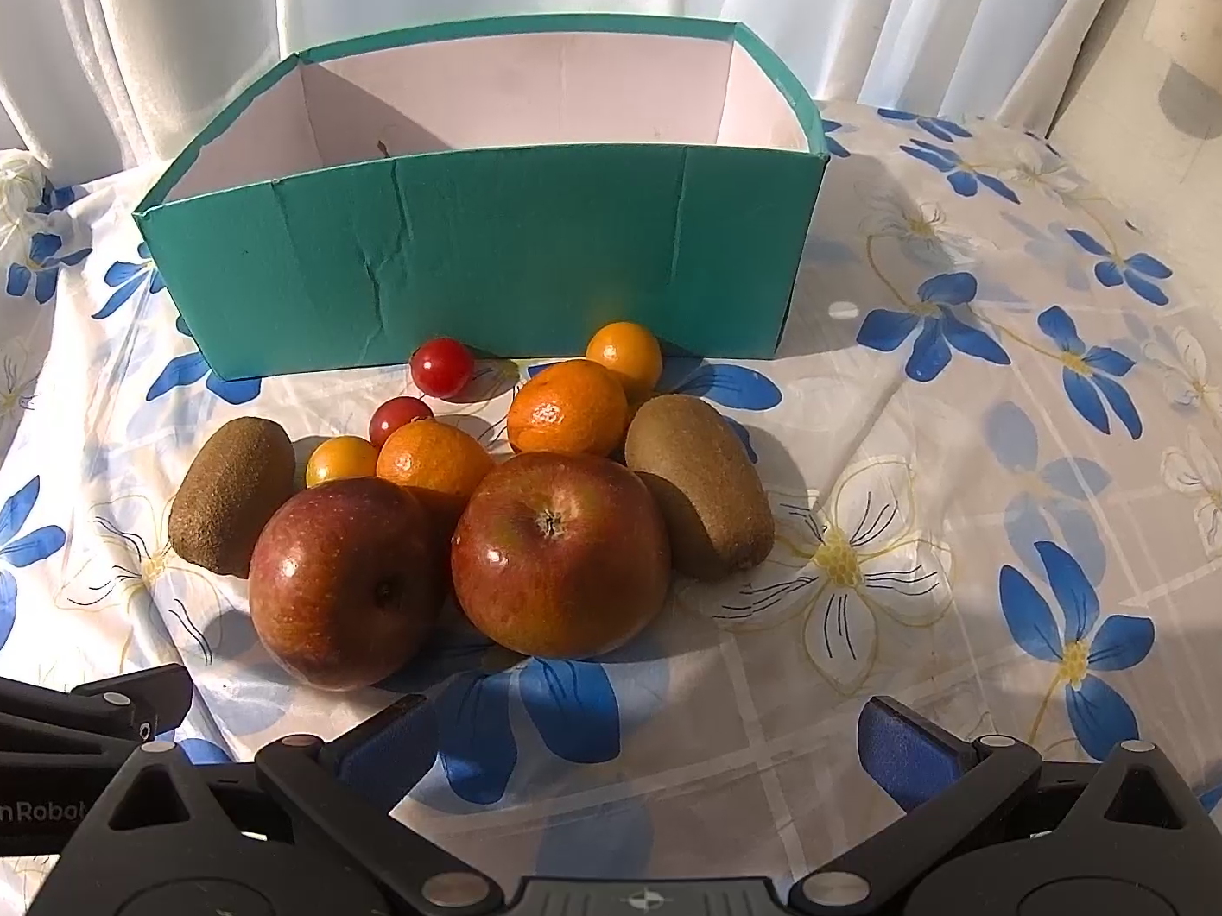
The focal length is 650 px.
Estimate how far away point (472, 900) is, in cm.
5.3
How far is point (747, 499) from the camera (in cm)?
21.1
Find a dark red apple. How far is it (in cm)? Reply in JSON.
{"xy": [558, 546], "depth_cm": 17.4}
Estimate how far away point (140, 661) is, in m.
0.197
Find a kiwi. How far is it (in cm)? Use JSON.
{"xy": [682, 449], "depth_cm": 21.7}
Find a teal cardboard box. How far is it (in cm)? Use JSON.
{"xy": [519, 185], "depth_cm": 19.6}
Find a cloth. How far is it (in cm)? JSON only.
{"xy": [1052, 523], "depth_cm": 25.3}
